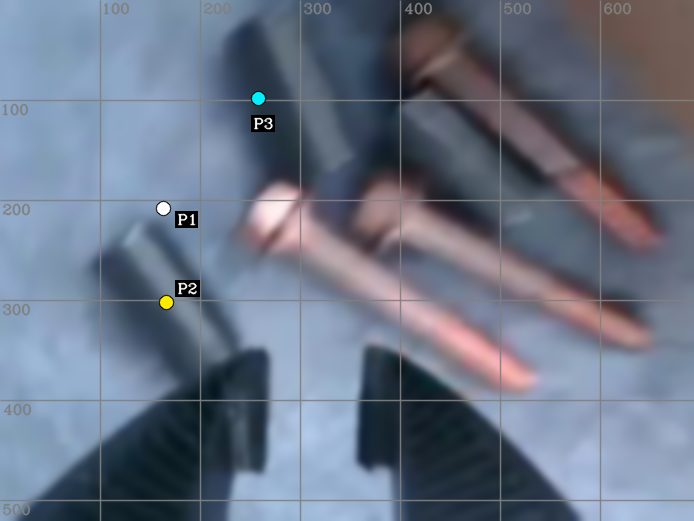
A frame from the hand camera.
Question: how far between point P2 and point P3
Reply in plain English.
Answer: They're about 2.0 inches apart.

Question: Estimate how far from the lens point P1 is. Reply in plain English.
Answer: Point P1 sits about 6.7 inches away.

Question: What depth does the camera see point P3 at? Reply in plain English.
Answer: Maybe 6.5 inches.

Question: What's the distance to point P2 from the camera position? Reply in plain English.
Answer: It's 6.8 inches away.

